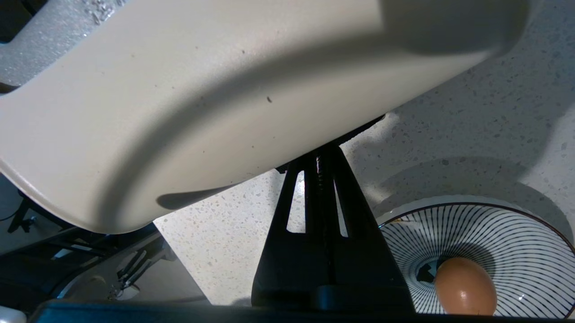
the surface at (223, 152)-the egg near (465, 287) closer to camera	The surface at (223, 152).
depth to the striped bowl near (507, 233)	227 mm.
depth of the surface at (88, 277)	523 mm.
viewer distance to the surface at (373, 246)	80 mm.
